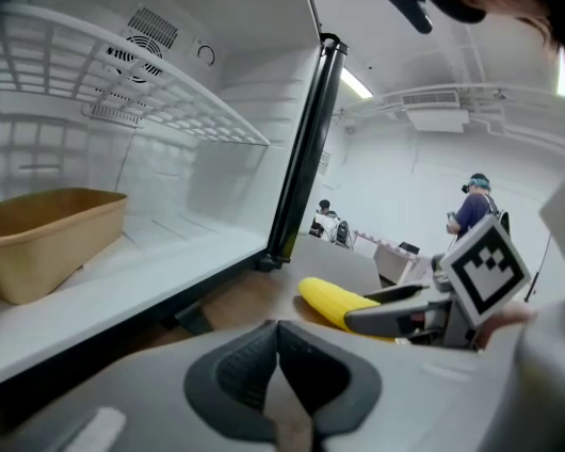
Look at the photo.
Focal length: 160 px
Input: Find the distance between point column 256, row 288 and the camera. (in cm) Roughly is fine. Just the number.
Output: 24
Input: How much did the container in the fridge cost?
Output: Can't tell from the photo.
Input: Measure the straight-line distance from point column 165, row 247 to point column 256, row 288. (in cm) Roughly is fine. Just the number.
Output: 14
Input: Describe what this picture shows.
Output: A gripper with a black-and-white square marker holds a yellow object beside an open white fridge with a wire shelf and a tan container inside, while people stand and sit in the white room behind.
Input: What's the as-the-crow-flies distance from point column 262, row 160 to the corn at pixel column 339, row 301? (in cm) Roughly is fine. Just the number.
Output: 25
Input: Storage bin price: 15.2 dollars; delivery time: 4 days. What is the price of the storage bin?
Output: The storage bin costs 15.2 dollars.
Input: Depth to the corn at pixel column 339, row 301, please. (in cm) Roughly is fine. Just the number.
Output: 19
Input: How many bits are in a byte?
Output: Eight bits
